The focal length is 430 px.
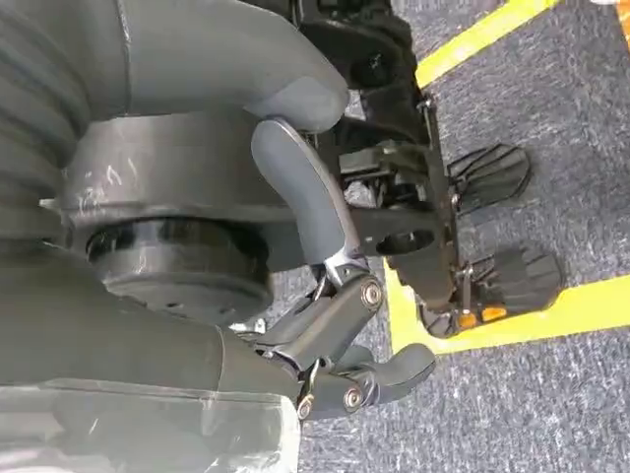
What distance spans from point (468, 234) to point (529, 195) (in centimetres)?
11.6

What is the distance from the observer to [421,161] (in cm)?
31.6

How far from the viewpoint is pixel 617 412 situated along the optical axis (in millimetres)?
494

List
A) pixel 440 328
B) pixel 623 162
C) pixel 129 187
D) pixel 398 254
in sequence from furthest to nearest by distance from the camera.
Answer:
1. pixel 440 328
2. pixel 623 162
3. pixel 398 254
4. pixel 129 187

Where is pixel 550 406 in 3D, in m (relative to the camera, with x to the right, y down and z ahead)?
(0.323, 0.233, 0.553)

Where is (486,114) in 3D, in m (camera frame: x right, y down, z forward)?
(0.303, -0.215, 0.727)

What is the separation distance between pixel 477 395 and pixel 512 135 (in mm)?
424

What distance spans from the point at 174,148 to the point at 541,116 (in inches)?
23.96

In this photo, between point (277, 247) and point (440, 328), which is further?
point (440, 328)

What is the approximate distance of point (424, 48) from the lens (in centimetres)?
87.4

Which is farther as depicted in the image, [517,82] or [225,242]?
[517,82]

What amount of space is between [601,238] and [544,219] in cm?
8.4

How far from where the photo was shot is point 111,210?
245 mm

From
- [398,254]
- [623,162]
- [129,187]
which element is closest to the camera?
[129,187]

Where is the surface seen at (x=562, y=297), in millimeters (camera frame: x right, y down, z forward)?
(349, 85, 569)

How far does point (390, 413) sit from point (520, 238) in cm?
38.1

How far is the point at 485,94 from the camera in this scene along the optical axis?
0.739 metres

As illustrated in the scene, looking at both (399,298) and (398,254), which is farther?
(399,298)

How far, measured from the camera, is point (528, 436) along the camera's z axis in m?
0.566

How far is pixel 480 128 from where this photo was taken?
73.0 centimetres

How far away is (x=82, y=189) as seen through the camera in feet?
0.818

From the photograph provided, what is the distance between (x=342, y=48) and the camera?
37.6 centimetres

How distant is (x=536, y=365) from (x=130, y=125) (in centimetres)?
58.6
